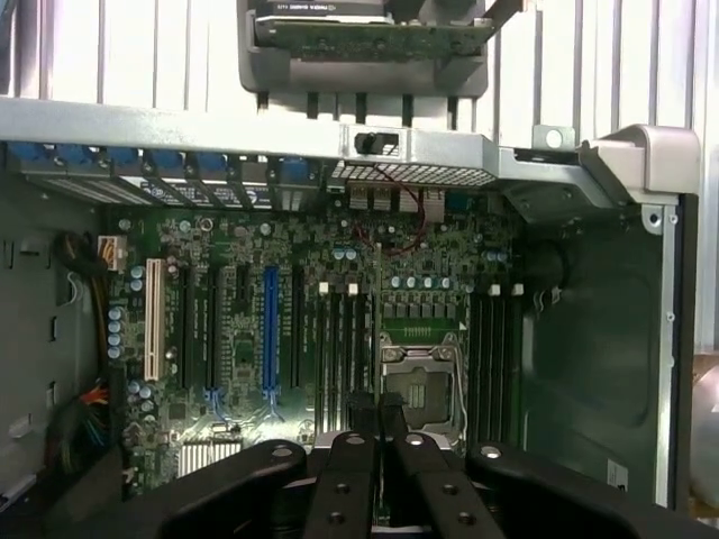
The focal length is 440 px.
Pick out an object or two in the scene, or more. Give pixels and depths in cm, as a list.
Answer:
- CPU socket (422, 387): 35.3 cm

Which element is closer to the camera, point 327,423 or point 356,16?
point 356,16

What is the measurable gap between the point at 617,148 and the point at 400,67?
0.663ft

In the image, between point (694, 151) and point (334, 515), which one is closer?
point (334, 515)

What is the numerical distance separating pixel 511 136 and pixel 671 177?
18.5 cm

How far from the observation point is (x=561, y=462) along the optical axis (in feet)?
1.034

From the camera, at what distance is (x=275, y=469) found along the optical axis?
0.094 metres

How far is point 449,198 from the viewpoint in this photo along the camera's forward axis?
0.343m

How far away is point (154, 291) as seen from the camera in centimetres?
31.0

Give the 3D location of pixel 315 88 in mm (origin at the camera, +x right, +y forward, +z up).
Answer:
(-35, 357, 151)

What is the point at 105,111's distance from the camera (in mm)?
175

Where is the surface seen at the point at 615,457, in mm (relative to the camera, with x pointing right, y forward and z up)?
(151, 257, -108)

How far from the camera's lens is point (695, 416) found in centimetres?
41.6

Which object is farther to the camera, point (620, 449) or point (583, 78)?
point (583, 78)

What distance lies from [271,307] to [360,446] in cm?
22.7

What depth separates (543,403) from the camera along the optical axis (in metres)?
0.343

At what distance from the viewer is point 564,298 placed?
0.317 metres

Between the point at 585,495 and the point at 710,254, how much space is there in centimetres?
45.5
